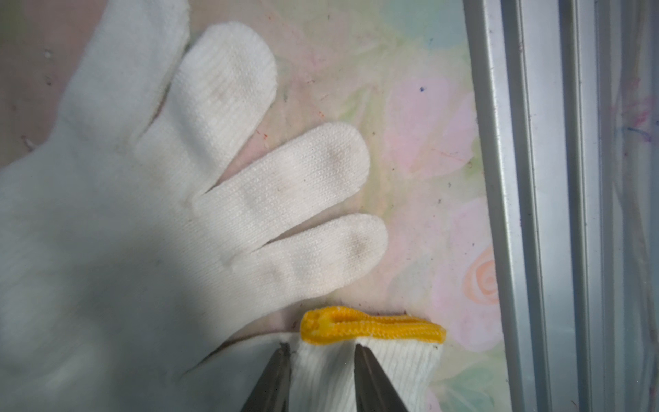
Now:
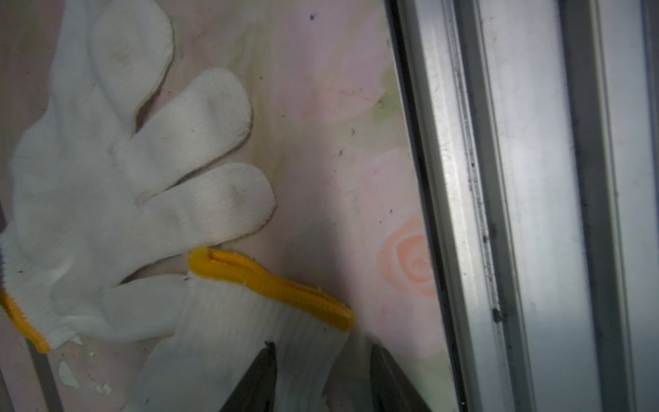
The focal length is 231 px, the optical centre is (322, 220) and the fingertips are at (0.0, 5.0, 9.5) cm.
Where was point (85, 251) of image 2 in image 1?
[141, 335]
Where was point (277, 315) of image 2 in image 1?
[399, 350]
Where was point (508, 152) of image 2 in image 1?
[540, 200]
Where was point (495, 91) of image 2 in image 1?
[535, 161]
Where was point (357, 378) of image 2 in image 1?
[444, 379]
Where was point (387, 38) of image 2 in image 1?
[475, 117]
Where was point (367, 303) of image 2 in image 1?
[453, 318]
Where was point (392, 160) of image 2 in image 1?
[475, 206]
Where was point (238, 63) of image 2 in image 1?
[351, 117]
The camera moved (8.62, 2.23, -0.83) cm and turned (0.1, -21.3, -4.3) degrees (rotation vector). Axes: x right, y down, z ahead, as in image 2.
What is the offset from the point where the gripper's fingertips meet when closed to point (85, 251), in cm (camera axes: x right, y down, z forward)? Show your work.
Match in image 1: (141, 335)
Lens distortion: small
Corrected for the turn = (141, 335) rotated by (-0.1, 21.3, 4.3) degrees = (246, 306)
Shift in x = 246 - 85 = 161 px
Pixels from centre = 246 - 322 = -76 px
Depth = (focal length * move right - pixels from centre * move ahead) / shift = (231 * 8.62 - (-76) * (-0.83)) / 161 = (1991.22 - 63.08) / 161 = 1928.14 / 161 = 12.0 cm
Right of the camera = (x - centre x) * depth / focal length = (85 - 322) * 12.0 / 231 = -12.3 cm
Down from the camera = (y - centre y) * depth / focal length = (251 - 220) * 12.0 / 231 = 1.6 cm
From the fingertips = (right, down, depth) - fingertips = (-12.3, 1.6, 12.0) - (0.0, 5.0, 9.5) = (-12.3, -3.4, 2.5) cm
Would closing now pinch that exact spot? no
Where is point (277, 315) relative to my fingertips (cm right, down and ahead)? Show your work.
Match in image 1: (399, 350)
Lens distortion: small
Corrected for the turn = (399, 350) rotated by (-0.1, 21.3, 4.3) degrees = (500, 390)
Shift in x = 500 - 277 = 223 px
Pixels from centre = 500 - 322 = 178 px
Depth = (focal length * move right - pixels from centre * move ahead) / shift = (231 * 8.62 - 178 * (-0.83)) / 223 = (1991.22 - (-147.74)) / 223 = 2138.96 / 223 = 9.6 cm
Right of the camera ≈ -1.8 cm
Down from the camera ≈ 3.7 cm
From the fingertips = (right, down, depth) - fingertips = (-1.8, 3.7, 9.6) - (0.0, 5.0, 9.5) = (-1.8, -1.3, 0.1) cm
Would closing now pinch that exact spot? maybe
